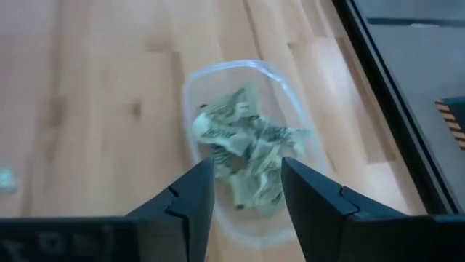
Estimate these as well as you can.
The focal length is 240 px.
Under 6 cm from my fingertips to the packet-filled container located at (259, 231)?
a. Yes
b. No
b. No
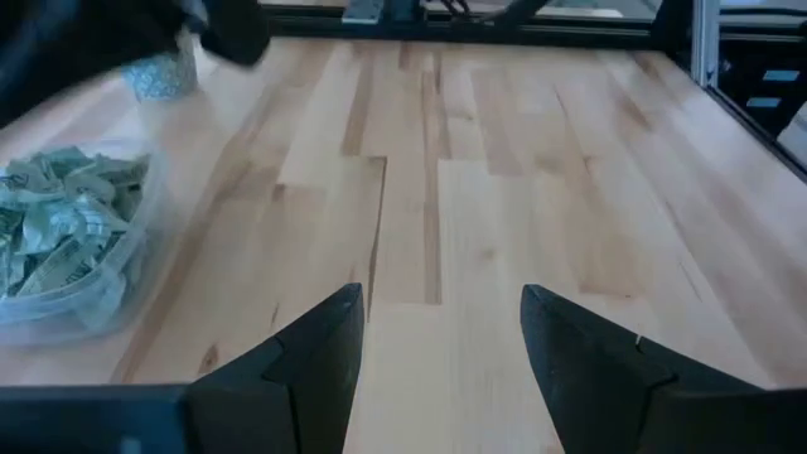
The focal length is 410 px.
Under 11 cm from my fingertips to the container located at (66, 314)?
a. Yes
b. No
b. No
